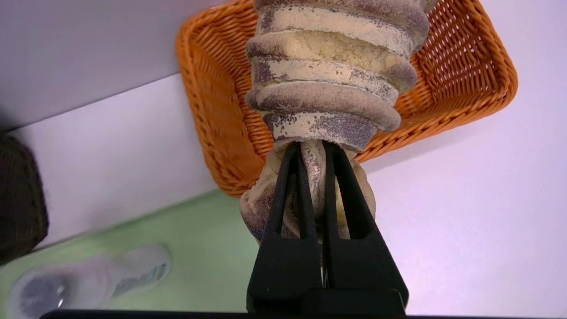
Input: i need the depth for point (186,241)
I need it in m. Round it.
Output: 0.33 m.
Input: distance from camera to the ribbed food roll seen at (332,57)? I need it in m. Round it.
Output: 0.09 m.
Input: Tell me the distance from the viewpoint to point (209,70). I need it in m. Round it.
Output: 0.32 m.
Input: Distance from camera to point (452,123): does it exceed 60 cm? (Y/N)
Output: N.
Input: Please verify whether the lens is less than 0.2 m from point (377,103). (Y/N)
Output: Y.
